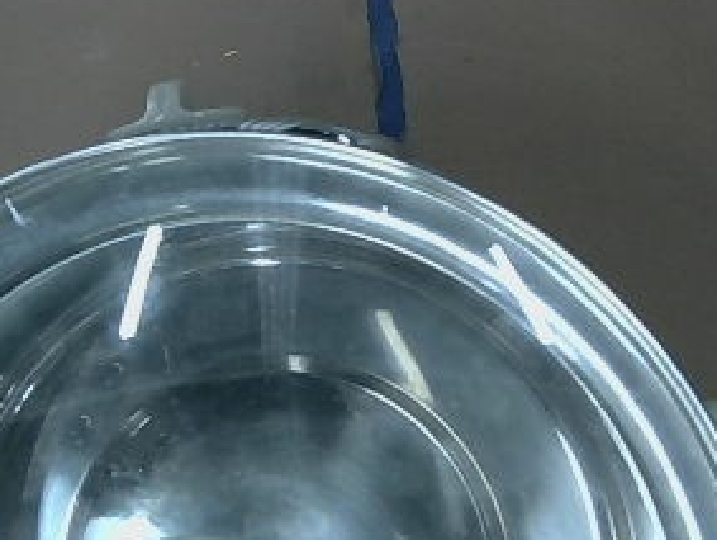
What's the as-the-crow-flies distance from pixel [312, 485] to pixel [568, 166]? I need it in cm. Approx. 13.6 cm
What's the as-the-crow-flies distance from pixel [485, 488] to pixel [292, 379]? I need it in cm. Approx. 6.4 cm
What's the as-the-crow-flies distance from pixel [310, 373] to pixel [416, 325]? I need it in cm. Approx. 4.0 cm
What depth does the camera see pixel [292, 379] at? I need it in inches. Approx. 13.8 in
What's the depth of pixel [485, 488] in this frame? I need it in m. Approx. 0.344 m
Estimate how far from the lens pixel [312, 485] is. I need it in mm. Approx. 355 mm
